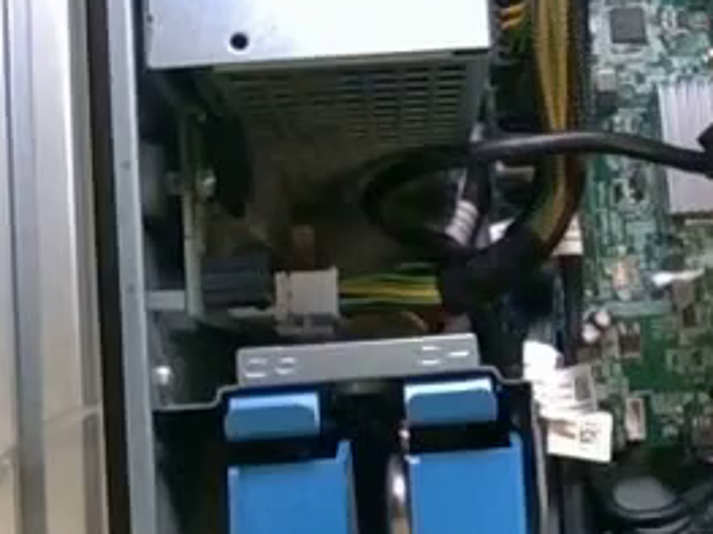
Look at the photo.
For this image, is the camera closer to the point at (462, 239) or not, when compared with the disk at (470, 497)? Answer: No.
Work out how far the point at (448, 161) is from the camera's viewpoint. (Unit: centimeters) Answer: 26.9 centimeters.
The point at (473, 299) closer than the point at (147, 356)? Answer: No.
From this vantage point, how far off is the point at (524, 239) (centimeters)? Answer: 26.7 centimeters.
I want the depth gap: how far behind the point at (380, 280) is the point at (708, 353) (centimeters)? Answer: 6.4 centimeters.
